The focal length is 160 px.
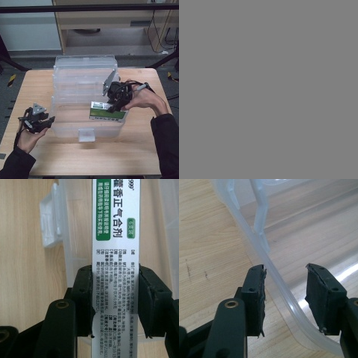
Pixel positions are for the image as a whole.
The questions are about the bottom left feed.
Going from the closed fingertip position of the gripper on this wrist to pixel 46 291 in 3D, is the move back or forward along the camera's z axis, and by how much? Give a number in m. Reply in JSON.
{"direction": "forward", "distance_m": 0.170}

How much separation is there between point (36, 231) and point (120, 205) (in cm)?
22.8

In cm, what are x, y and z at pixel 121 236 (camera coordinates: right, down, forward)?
(1.8, -1.9, 9.3)

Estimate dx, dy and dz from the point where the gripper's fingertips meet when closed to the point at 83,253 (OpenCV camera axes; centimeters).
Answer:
(-2.5, -3.3, 17.3)

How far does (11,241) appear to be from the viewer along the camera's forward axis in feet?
0.94

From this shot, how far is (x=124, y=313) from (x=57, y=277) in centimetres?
20.4

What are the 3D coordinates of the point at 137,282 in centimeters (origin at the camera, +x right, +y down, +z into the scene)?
(2.8, 0.8, 9.3)

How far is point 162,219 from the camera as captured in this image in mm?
287

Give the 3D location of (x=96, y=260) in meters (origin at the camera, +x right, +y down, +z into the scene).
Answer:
(0.004, -0.005, 0.095)

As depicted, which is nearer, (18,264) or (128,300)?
(128,300)

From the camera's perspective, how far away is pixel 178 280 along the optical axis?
0.28m

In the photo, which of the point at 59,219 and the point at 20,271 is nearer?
the point at 59,219

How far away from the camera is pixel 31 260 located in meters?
0.28

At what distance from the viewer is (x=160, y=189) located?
0.29m

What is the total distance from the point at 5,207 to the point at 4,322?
19.8 centimetres

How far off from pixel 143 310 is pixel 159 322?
1.1 cm

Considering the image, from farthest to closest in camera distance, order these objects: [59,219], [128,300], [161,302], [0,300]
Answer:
[0,300], [59,219], [128,300], [161,302]

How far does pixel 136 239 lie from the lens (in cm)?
9.2

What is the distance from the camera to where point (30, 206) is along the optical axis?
29.2cm

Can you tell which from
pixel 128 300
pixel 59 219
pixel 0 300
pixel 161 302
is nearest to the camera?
pixel 161 302

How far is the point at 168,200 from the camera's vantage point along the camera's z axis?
290 millimetres

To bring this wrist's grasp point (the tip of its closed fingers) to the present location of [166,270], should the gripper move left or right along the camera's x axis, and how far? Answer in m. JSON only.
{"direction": "right", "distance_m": 0.122}

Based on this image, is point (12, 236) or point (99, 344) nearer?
point (99, 344)

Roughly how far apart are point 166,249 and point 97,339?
9.56 inches

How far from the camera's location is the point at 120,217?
9.2cm

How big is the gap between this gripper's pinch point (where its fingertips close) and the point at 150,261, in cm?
19.5

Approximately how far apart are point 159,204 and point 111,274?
0.26 meters
